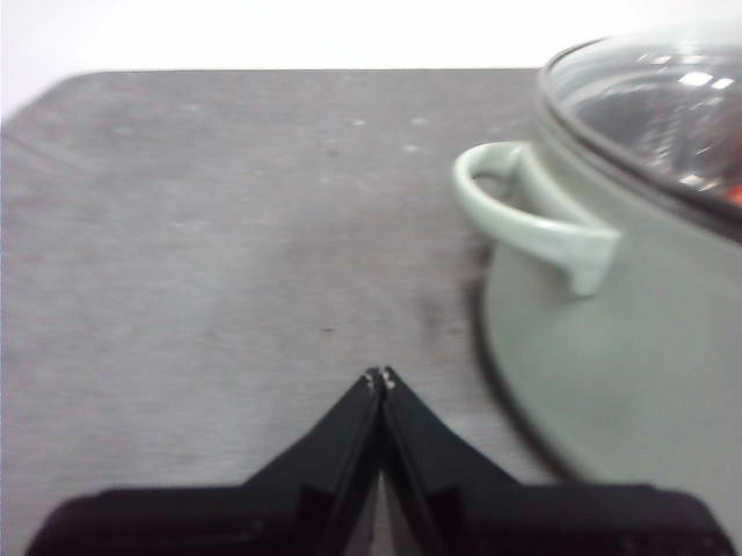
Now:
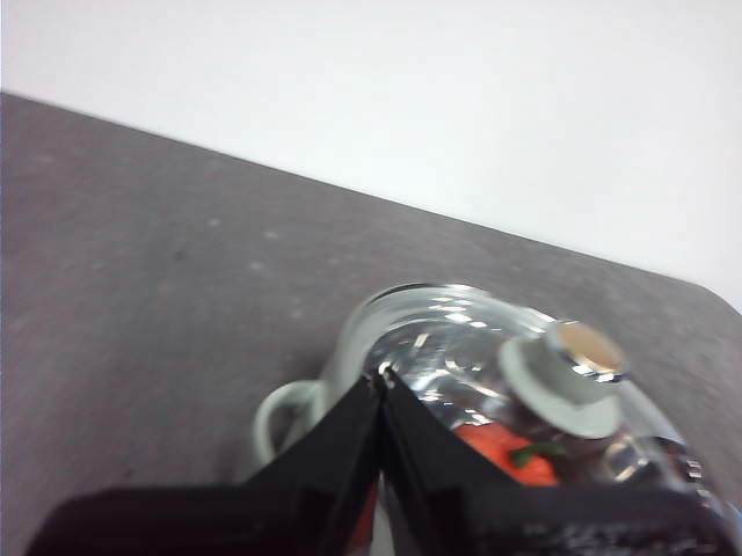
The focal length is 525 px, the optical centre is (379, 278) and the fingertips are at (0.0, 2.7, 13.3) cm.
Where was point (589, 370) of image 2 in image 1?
out of view
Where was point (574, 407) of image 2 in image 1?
out of view
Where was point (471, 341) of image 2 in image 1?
[717, 108]
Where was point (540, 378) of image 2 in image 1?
out of view
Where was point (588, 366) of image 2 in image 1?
out of view
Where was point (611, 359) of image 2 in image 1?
out of view
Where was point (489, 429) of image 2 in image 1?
out of view
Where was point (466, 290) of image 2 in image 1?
[682, 38]
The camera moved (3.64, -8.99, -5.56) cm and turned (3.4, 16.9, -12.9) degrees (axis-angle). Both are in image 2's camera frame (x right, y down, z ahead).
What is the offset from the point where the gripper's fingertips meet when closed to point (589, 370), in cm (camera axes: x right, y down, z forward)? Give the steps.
Same point in image 1: out of view, so can't triangulate
Depth ≈ 26.2 cm
Right of the camera = (x - centre x) · depth / focal length = (589 - 379) · 26.2 / 525 = 10.5 cm
Down from the camera = (y - centre y) · depth / focal length = (370 - 278) · 26.2 / 525 = 4.6 cm
Offset = (right, down, depth) - fingertips = (10.5, 4.6, 26.2) - (0.0, 2.7, 13.3) = (10.5, 1.9, 12.9) cm
Between the fingers? no
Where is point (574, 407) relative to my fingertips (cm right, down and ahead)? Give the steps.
Same point in image 1: out of view, so can't triangulate
Depth ≈ 27.4 cm
Right of the camera = (x - centre x) · depth / focal length = (574 - 379) · 27.4 / 525 = 10.2 cm
Down from the camera = (y - centre y) · depth / focal length = (407 - 278) · 27.4 / 525 = 6.7 cm
Offset = (right, down, depth) - fingertips = (10.2, 6.7, 27.4) - (0.0, 2.7, 13.3) = (10.2, 4.0, 14.1) cm
Between the fingers? no
